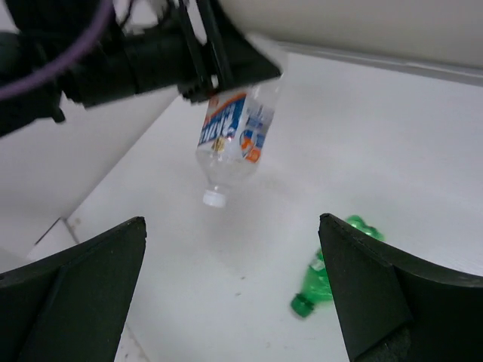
Distance between end-effector fingertips and the white cap?
About 210 mm from the white cap.
How far is the green bottle at 315,292 in front of your fingers, counting only the direction they point?
The green bottle at 315,292: 65 mm.
Should the hand be moved left or right to match up with the green bottle at 315,292?
Confirmed: right.
